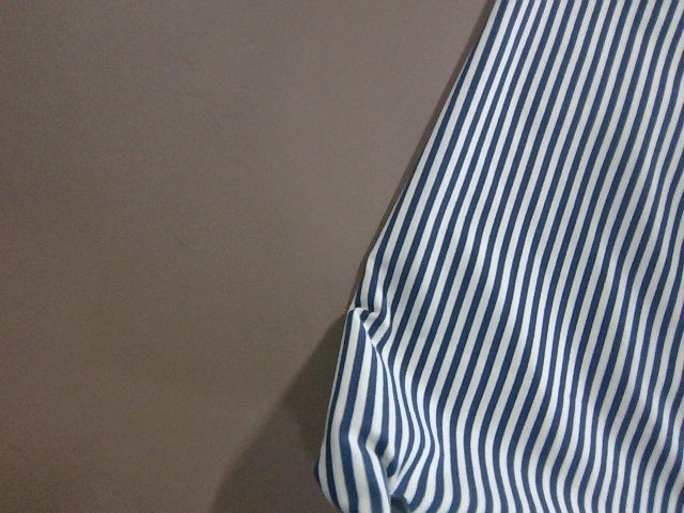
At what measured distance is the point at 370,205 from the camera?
0.218 metres

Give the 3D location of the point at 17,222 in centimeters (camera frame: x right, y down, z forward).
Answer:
(-14.1, -1.6, 21.5)

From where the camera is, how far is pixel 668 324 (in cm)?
21.4

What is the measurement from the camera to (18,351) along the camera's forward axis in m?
0.209

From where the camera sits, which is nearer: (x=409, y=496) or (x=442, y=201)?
(x=409, y=496)

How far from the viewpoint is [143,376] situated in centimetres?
20.9

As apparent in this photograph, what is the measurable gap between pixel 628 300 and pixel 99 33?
0.861 feet

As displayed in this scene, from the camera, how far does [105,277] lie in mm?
213

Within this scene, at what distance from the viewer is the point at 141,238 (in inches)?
8.45

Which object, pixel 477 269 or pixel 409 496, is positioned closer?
pixel 409 496

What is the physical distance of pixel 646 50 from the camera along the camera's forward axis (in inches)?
8.87

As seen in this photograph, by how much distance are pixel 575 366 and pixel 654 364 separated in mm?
34

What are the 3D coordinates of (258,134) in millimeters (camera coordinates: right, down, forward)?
(-37, -56, 220)

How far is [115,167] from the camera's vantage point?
21.8 centimetres

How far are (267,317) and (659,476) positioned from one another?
0.583 ft

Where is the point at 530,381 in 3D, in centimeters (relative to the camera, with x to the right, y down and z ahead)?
(7.9, 5.1, 20.8)

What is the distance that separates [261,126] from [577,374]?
174mm

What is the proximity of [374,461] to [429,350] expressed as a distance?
0.052 meters

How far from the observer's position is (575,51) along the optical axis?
8.85 inches

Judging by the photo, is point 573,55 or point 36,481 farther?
point 573,55

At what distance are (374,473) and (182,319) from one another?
0.101 metres
